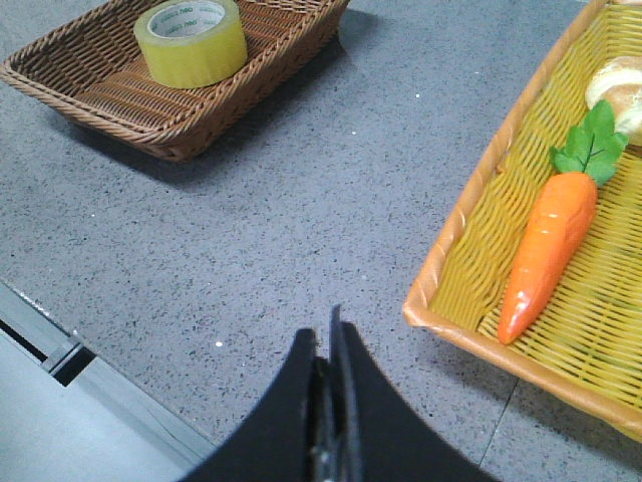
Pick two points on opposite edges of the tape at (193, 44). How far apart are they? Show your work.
Actual size ≈ 10.5 cm
Edges: (142, 53), (242, 30)
Apparent size = √((242 − 142)² + (53 − 30)²) = 103 px
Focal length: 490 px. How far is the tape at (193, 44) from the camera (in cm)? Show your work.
Depth = focal length × actual size ÷ apparent size = 490 × 10.5 ÷ 103 = 50.0 cm
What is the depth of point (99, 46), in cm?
55.1
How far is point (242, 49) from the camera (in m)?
0.532
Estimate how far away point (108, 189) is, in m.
0.454
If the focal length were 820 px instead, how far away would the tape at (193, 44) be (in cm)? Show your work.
Depth = focal length × actual size ÷ apparent size = 820 × 10.5 ÷ 103 = 83.6 cm
